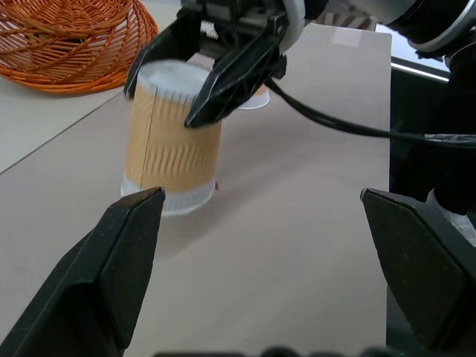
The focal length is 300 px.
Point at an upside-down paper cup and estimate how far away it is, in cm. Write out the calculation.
Pixel: (169, 137)
Edge pixels: (129, 133), (219, 144)
Apparent span = sqrt((219 - 129)^2 + (144 - 133)^2) = 91 px
Actual span: about 5.9 cm
Depth = focal length * actual span / apparent span = 300 * 5.9 / 91 = 19.5 cm
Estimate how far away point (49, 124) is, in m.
0.370
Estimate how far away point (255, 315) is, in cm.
20.7
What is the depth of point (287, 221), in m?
0.270
